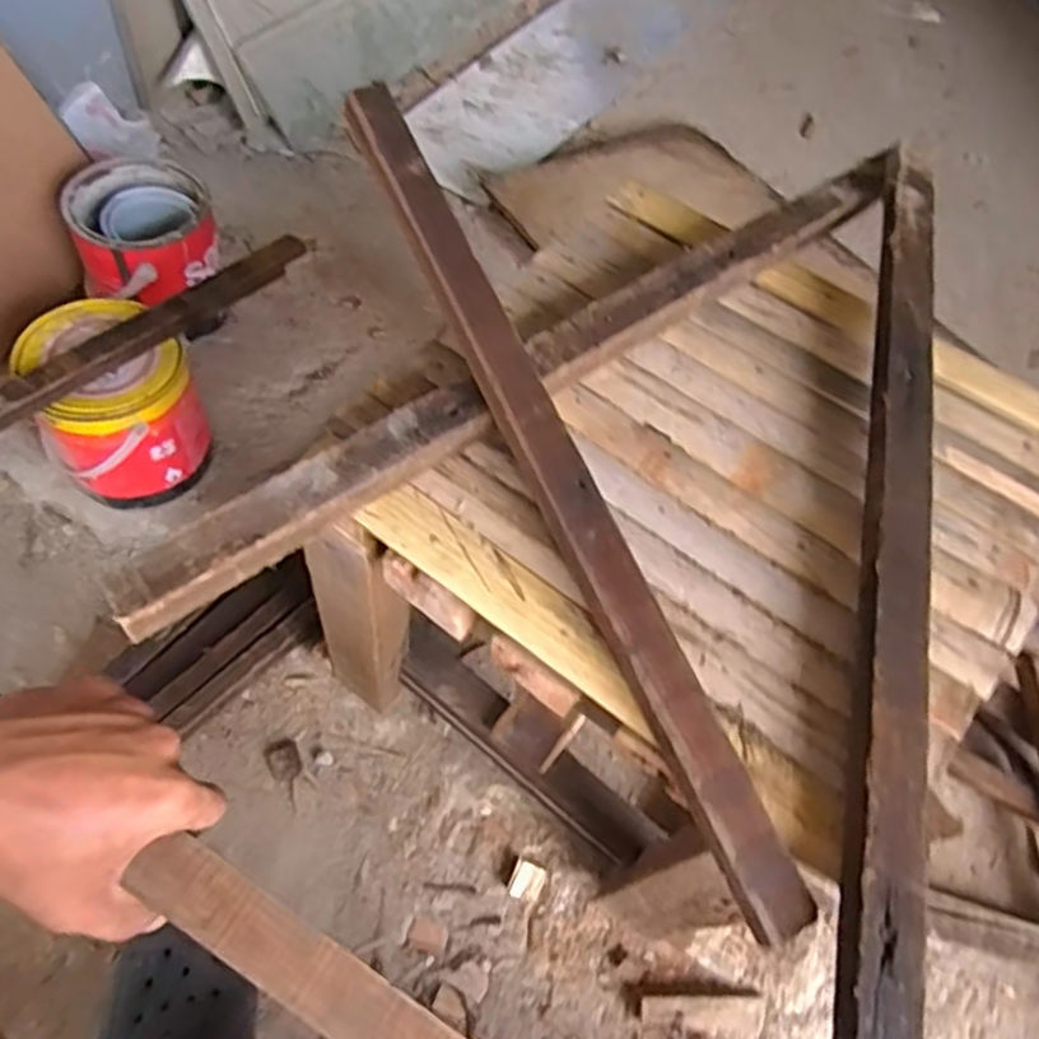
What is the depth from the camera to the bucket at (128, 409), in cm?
82.7
